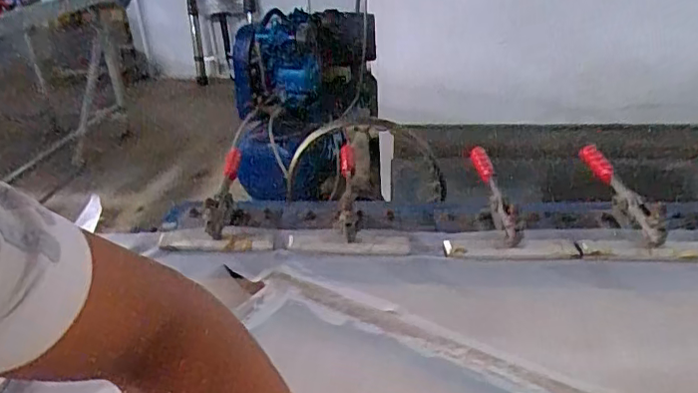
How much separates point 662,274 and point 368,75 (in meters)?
1.587

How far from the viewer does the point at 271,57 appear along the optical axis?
6.348 ft

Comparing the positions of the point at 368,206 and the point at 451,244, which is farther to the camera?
the point at 368,206

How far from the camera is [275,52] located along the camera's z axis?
1.914 m

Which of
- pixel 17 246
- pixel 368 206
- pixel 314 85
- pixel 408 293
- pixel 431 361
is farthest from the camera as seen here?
pixel 314 85

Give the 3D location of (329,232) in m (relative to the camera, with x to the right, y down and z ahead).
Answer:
(-0.025, 0.046, 0.725)

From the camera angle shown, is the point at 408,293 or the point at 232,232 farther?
the point at 232,232

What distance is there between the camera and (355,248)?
2.252 feet

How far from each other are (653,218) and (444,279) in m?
0.246

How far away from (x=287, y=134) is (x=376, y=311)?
133.1 cm

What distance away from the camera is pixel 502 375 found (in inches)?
20.10

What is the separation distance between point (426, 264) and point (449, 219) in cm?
8.6

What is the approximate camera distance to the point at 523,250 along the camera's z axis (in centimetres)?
66.1

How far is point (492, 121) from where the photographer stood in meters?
1.830

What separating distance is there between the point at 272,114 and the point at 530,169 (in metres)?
0.889

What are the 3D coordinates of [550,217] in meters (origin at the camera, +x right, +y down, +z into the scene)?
(0.260, 0.028, 0.735)

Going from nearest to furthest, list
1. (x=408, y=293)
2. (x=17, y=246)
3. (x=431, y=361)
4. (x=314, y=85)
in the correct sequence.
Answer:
(x=17, y=246), (x=431, y=361), (x=408, y=293), (x=314, y=85)

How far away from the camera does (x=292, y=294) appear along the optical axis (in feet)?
2.068

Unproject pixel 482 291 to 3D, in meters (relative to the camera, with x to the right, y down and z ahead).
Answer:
(0.147, 0.105, 0.631)

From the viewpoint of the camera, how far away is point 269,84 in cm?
197.9

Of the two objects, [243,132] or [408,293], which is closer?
[408,293]

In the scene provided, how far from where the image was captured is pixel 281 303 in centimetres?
62.3

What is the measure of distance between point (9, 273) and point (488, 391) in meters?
0.396
